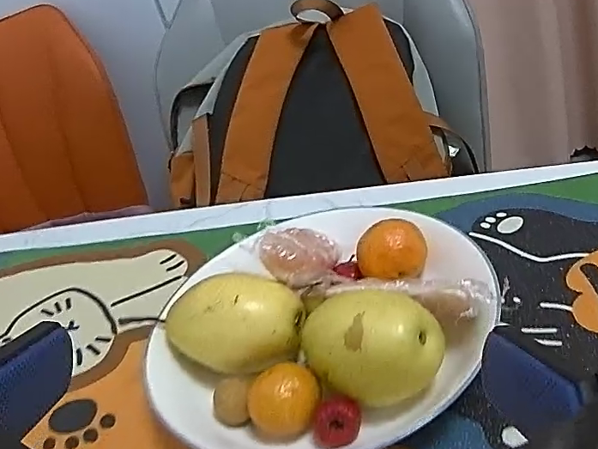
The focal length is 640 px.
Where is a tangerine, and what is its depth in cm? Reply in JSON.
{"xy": [391, 249], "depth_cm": 37.3}
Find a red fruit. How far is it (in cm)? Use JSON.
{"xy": [339, 415], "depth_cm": 30.1}
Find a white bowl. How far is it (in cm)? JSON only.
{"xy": [177, 385], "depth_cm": 35.3}
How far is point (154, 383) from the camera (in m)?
0.345
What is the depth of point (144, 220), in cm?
59.5
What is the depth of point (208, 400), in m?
0.353
